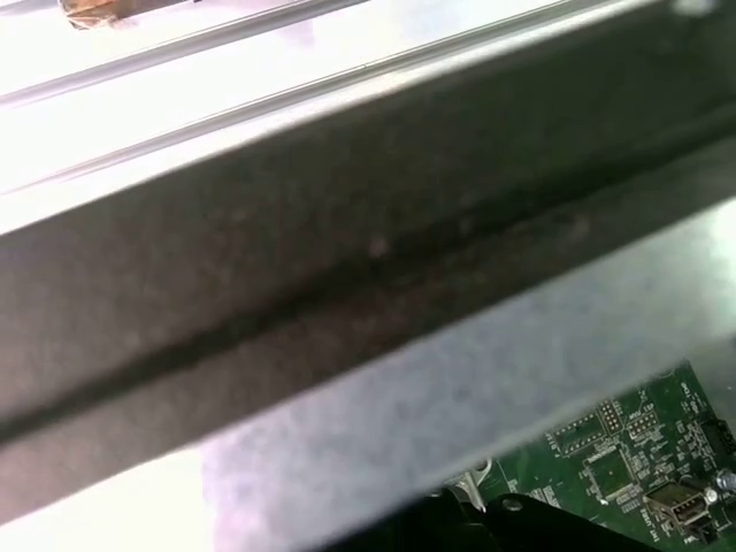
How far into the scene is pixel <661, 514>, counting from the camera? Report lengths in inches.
Somewhere near 6.7 in.
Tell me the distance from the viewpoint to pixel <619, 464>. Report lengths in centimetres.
It's about 17.3 cm away.
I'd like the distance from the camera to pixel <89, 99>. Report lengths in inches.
The camera is 7.6 in from pixel <89, 99>.
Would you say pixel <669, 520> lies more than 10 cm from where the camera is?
Yes.
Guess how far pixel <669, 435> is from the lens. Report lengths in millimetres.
177 mm or so.
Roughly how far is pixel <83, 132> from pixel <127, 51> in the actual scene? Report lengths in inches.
Just about 1.6 in.
